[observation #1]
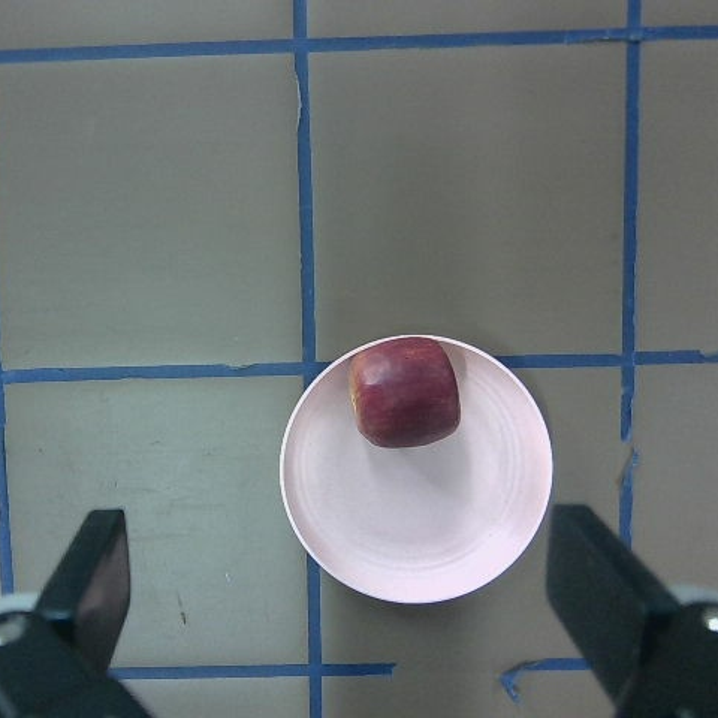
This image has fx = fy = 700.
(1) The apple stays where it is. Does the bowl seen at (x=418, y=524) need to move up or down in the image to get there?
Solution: up
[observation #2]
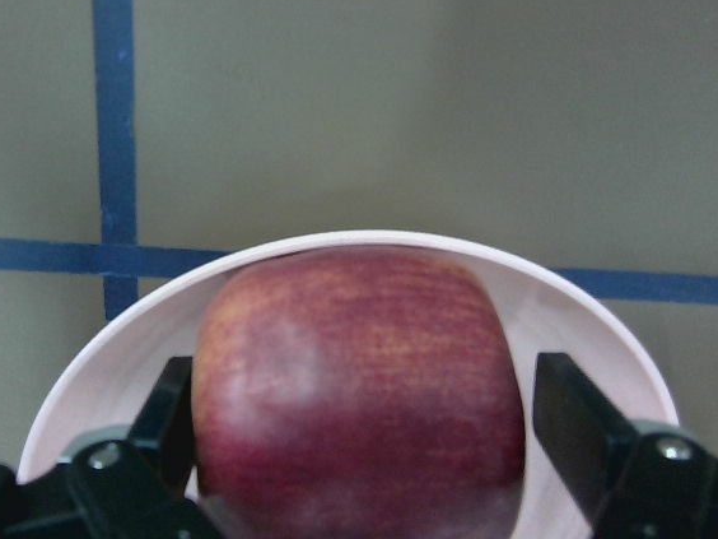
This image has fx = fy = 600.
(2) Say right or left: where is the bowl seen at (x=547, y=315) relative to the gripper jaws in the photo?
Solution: right
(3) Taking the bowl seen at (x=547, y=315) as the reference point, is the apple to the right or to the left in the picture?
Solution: left
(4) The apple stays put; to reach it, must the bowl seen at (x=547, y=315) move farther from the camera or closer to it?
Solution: closer
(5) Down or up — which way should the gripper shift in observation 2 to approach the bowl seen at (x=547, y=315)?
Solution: up
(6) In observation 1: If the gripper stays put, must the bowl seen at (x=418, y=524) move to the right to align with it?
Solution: no
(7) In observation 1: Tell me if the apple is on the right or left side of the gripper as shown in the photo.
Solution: right
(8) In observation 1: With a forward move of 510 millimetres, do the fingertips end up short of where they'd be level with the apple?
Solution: no
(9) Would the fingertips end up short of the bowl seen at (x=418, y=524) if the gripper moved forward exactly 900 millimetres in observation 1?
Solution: no
